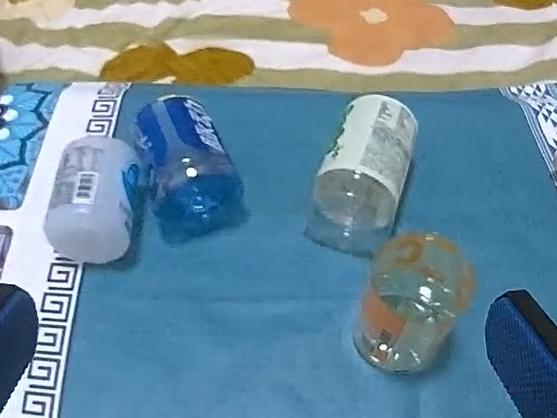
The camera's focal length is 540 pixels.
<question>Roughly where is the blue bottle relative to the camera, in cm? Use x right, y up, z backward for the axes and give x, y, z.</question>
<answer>(-4.4, -3.4, -36.0)</answer>
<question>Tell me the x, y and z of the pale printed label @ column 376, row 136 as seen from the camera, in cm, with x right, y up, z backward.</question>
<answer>(8.1, 0.1, -37.4)</answer>
